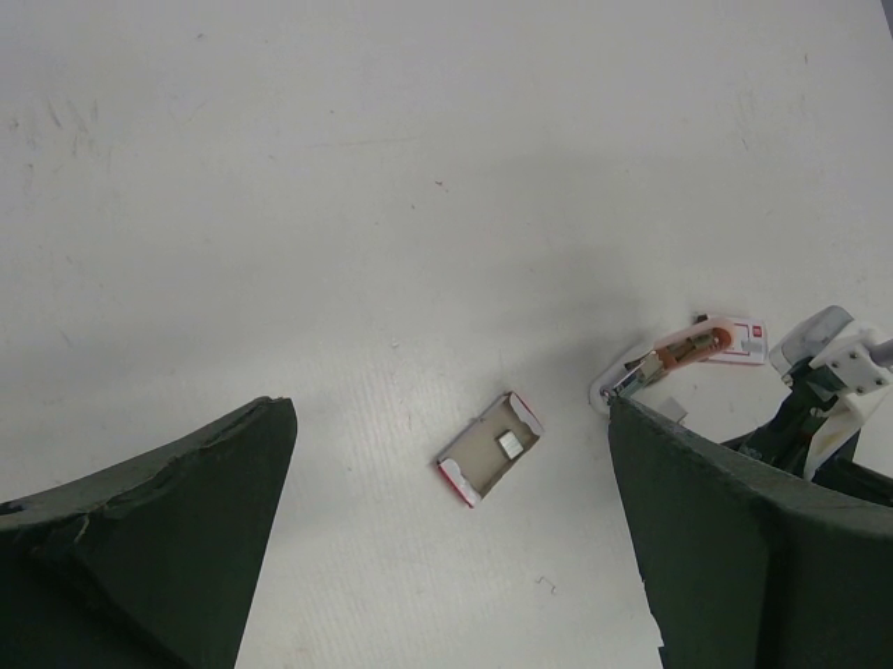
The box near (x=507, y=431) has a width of 4 cm.
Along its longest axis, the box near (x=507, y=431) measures 7 cm.
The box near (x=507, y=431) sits 38 cm from the camera.
